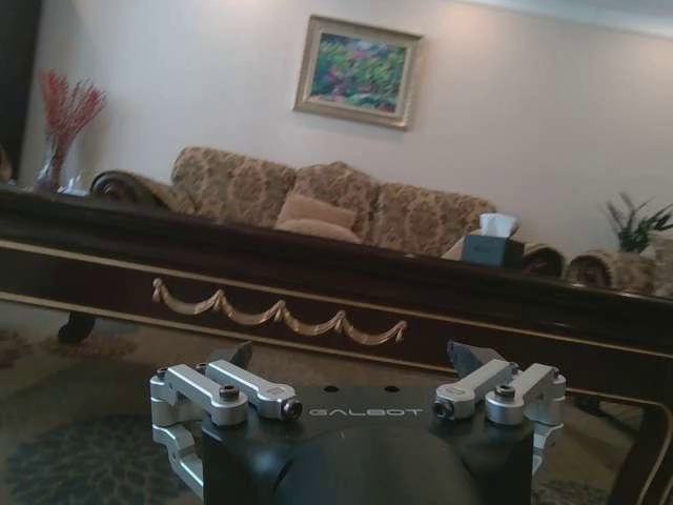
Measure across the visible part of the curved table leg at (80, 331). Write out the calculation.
Actual span ~ 8.3 cm
Edges: (66, 324), (88, 335)
Span in the image = sqrt((88 - 66)**2 + (335 - 324)**2) = 25 px
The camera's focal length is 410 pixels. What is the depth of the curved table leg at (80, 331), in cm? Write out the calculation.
Depth = focal length * actual span / span in the image = 410 * 8.3 / 25 = 136.1 cm
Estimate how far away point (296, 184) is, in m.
2.59
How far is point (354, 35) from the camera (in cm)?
282.2
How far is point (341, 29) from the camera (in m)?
2.82
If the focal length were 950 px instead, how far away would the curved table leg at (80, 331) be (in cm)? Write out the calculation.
Depth = focal length * actual span / span in the image = 950 * 8.3 / 25 = 315.4 cm
